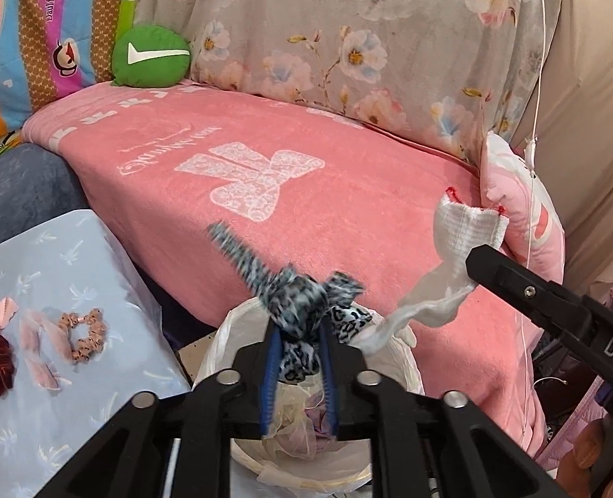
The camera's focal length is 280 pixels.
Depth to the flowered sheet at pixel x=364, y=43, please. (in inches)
26.6 in
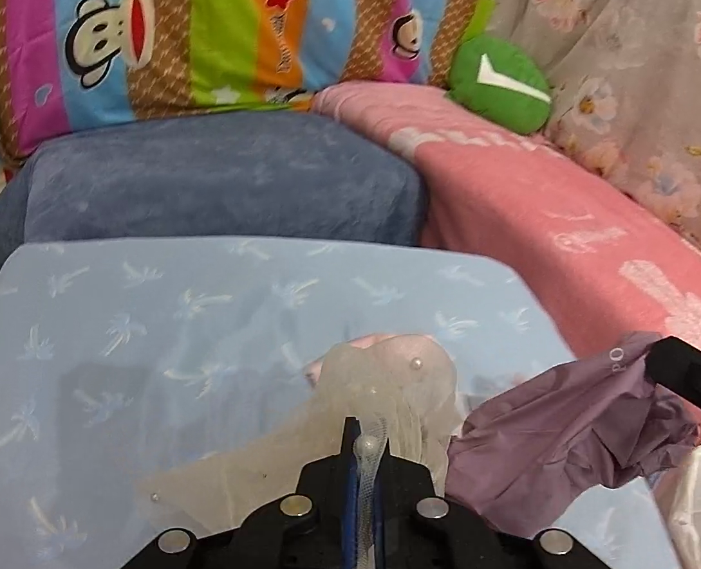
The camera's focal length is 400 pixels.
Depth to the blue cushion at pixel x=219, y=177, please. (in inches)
22.3 in
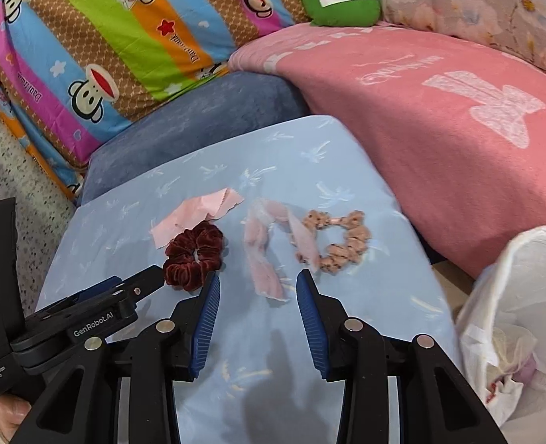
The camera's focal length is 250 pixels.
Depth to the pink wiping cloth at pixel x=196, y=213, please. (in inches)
12.5 in
